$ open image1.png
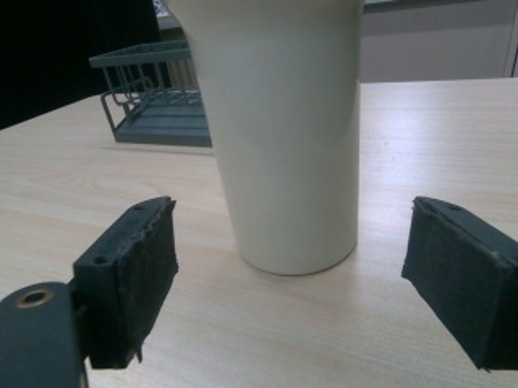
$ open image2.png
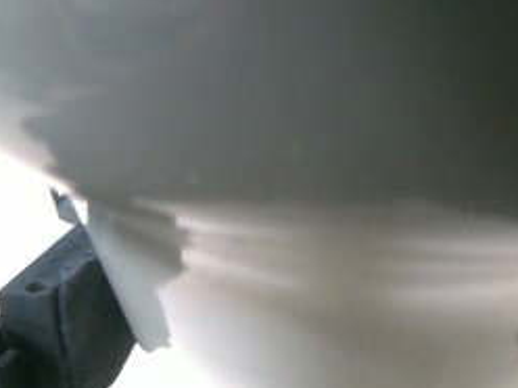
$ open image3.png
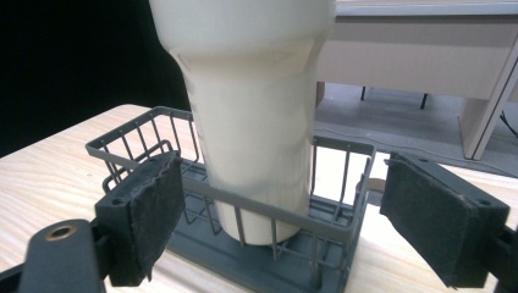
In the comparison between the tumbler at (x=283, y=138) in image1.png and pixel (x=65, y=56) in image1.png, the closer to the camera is the tumbler at (x=283, y=138) in image1.png.
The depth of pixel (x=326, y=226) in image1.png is 18.6 centimetres.
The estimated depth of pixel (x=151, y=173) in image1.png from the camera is 35.4 centimetres.
